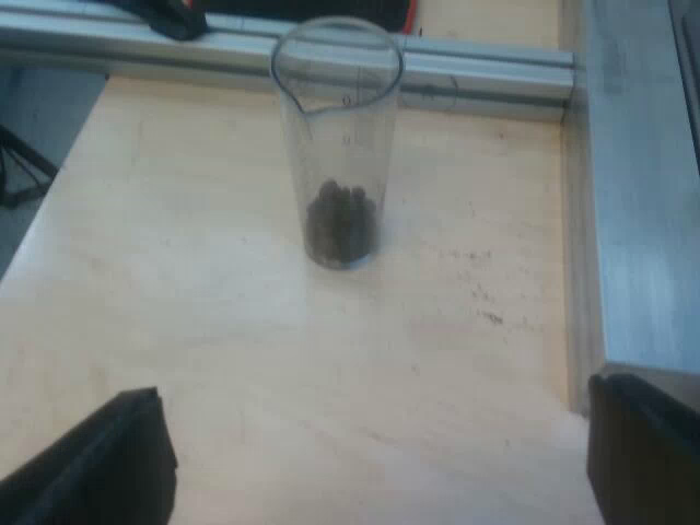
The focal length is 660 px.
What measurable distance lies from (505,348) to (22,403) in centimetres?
22.3

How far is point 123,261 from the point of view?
34.1 centimetres

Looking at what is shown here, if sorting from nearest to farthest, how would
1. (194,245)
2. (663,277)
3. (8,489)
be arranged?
(8,489) < (663,277) < (194,245)

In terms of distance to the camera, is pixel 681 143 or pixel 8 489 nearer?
pixel 8 489

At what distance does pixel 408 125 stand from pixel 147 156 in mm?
153

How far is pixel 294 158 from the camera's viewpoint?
11.11 inches

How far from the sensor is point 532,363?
0.314 metres

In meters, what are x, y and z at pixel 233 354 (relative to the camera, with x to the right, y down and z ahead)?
(-0.059, 0.036, 0.314)

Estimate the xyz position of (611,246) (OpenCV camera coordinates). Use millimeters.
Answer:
(110, -14, 290)

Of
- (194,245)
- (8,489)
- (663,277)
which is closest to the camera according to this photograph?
(8,489)

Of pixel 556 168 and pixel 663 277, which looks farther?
pixel 556 168

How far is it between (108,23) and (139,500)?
36.7 cm

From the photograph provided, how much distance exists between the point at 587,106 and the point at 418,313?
0.136 meters

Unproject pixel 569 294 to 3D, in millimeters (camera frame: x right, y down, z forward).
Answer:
(103, 8, 327)

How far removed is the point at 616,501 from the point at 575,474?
19.1cm

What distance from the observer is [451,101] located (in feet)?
1.300

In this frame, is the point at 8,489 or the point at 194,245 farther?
the point at 194,245

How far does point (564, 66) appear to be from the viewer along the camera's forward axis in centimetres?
38.6

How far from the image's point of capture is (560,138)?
39.2cm

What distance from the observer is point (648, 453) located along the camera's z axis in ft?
0.316

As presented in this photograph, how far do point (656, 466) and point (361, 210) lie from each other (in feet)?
0.738

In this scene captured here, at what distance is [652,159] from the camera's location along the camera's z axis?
12.52 inches

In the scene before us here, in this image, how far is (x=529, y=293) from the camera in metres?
0.335
